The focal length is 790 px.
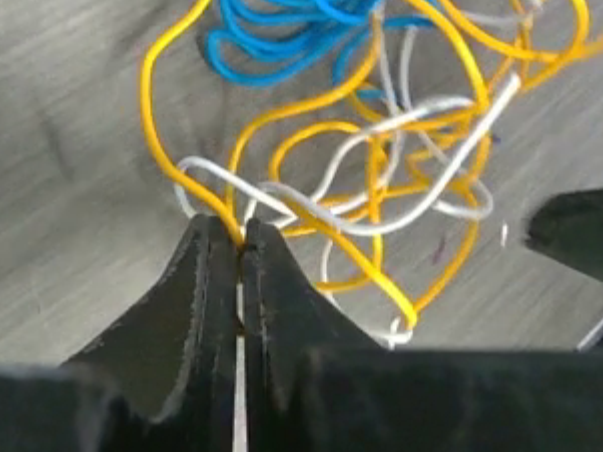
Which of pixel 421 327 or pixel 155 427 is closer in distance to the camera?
pixel 155 427

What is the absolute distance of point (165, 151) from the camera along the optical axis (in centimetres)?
15.7

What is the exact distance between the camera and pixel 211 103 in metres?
0.161

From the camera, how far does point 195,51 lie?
153 millimetres

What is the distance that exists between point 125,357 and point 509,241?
0.680 feet

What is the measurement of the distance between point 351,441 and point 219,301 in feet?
0.232

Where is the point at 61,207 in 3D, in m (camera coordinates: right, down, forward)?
(-0.045, -0.004, 0.145)

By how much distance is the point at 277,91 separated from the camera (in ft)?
0.563

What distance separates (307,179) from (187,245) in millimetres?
68

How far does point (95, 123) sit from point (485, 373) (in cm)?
12.0

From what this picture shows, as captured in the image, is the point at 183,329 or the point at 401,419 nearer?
the point at 401,419

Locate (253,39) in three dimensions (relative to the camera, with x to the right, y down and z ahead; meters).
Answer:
(-0.010, -0.038, 0.158)

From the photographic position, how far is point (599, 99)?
0.278 m

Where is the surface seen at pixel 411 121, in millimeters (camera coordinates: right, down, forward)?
(27, -26, 196)

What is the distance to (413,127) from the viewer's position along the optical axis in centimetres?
19.9

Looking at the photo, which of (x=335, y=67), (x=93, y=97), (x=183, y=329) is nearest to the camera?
(x=183, y=329)

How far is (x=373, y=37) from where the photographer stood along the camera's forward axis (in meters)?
0.179

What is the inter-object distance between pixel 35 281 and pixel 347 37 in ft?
0.286

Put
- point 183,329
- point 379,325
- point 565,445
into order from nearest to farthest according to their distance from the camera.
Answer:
point 565,445
point 183,329
point 379,325

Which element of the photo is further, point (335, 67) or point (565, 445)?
point (335, 67)

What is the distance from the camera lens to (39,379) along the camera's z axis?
0.034 metres

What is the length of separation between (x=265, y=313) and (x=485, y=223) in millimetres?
170

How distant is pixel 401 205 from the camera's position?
214mm
